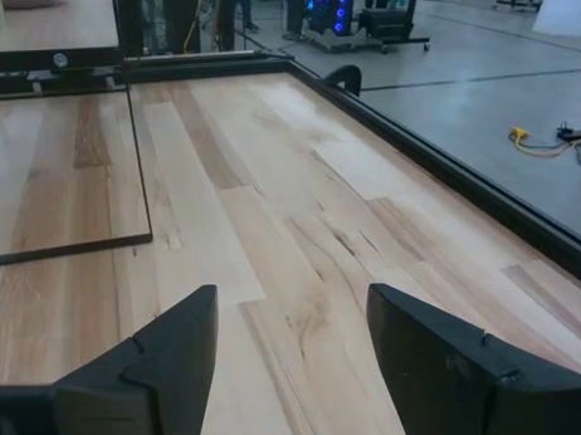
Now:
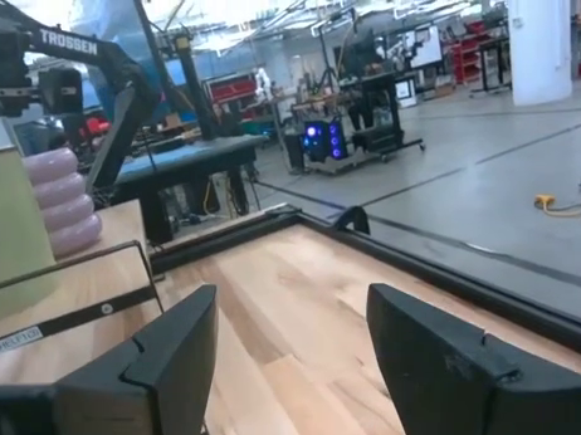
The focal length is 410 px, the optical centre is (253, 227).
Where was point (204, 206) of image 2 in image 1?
[184, 47]
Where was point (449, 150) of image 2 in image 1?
[451, 58]
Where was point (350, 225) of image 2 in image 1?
[341, 84]
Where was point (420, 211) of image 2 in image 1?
[401, 112]
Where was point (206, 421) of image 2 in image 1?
[152, 225]
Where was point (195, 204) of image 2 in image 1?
[174, 43]
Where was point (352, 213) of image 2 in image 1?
[347, 71]
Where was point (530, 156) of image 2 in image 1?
[524, 87]
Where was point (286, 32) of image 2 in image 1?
out of view
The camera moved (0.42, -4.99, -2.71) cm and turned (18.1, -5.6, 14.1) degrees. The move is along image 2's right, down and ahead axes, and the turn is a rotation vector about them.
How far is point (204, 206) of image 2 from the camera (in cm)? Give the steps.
Same point in image 1: (184, 47)
Lens distortion: small
Corrected for the turn = (184, 47) rotated by (-18.1, 5.6, -14.1) degrees = (205, 202)
Disparity in y = 202 - 206 = -4 px, too small to triangulate
Estimated depth: about 359.9 cm
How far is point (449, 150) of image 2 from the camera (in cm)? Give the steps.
Same point in image 1: (451, 58)
Lens distortion: small
Corrected for the turn = (451, 58) rotated by (-18.1, 5.6, -14.1) degrees = (451, 146)
Disparity in y = 146 - 150 = -4 px, too small to triangulate
Estimated depth: about 439.3 cm
